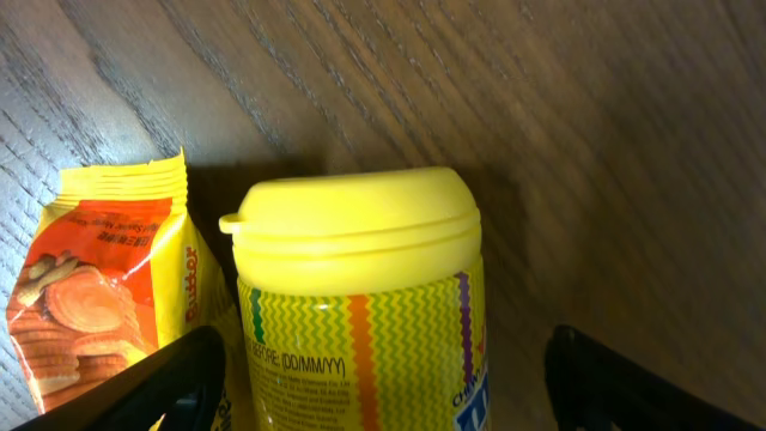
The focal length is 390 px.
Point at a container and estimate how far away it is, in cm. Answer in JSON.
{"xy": [357, 256], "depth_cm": 6.8}
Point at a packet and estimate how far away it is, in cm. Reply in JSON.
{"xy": [121, 286], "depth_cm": 7.9}
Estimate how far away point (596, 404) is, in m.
0.08
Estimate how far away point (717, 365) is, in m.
0.14
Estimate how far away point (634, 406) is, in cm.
6.3
